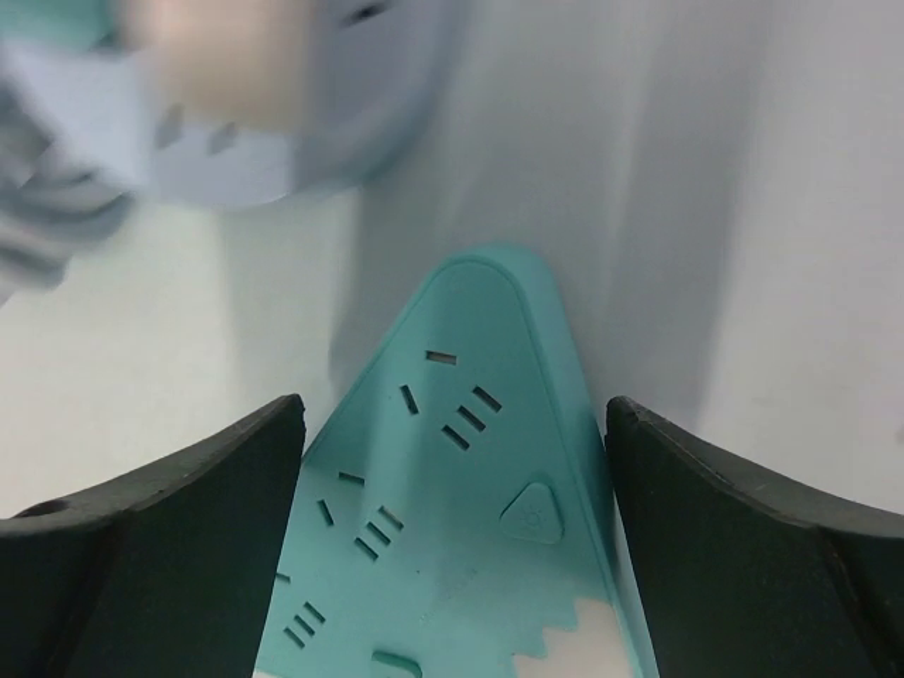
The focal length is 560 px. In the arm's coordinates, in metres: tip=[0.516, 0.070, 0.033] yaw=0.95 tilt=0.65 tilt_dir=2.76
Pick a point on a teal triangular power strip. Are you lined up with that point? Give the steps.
Teal triangular power strip: at (449, 523)
Where the gripper would land if lowered straight down: (453, 404)
Gap right in the picture ≈ 0.005 m
Gap up in the picture ≈ -0.020 m
Picture right, in the arm's axes = (cos(yaw), sin(yaw)) = (cos(0.95), sin(0.95)) = (0.582, 0.813)
Picture up, in the arm's axes = (-sin(yaw), cos(yaw)) = (-0.813, 0.582)
Move = gap right · picture right + gap up · picture up = 0.005 · (0.582, 0.813) + (-0.020) · (-0.813, 0.582) = (0.019, -0.008) m
Goal = tip + move = (0.516, 0.070) + (0.019, -0.008) = (0.535, 0.062) m
Length of the move = √(0.019² + (-0.008)²) = 0.021 m
Lined up (within 0.02 m)? 0.021 ≥ 0.02, so no
